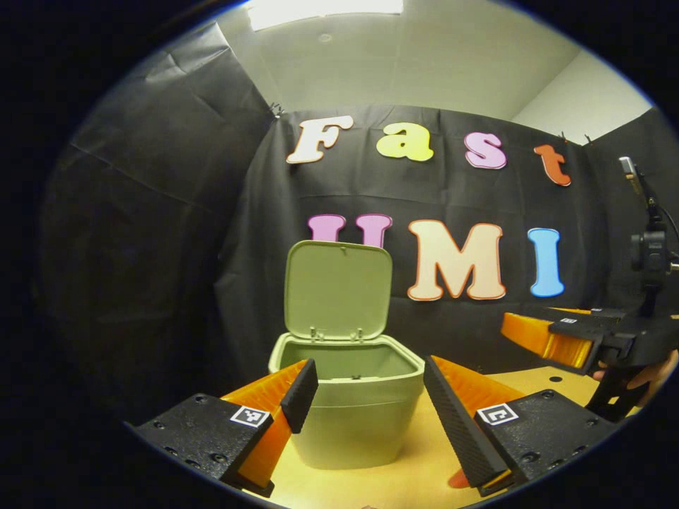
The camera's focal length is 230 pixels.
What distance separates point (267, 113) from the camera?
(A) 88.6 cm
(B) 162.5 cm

(A) 88.6 cm

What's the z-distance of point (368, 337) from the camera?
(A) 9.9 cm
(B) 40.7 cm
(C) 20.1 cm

(B) 40.7 cm

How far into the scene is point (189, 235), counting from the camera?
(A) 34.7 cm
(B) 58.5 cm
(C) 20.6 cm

(B) 58.5 cm

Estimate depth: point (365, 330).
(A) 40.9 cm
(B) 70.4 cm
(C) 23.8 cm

(A) 40.9 cm

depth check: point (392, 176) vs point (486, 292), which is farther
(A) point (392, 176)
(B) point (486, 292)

(A) point (392, 176)

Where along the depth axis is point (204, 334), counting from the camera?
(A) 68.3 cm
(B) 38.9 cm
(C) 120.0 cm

(A) 68.3 cm

